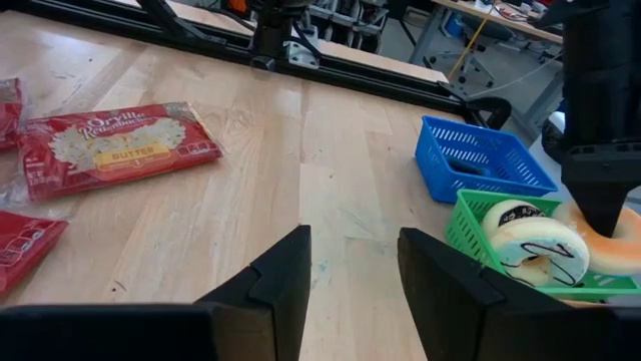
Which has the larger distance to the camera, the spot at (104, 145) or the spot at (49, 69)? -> spot at (49, 69)
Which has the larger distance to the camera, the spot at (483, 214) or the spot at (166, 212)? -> spot at (483, 214)
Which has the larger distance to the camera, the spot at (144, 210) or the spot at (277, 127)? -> spot at (277, 127)
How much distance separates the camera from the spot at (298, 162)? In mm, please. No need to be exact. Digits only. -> 381
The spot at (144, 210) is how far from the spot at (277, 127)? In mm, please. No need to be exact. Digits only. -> 192
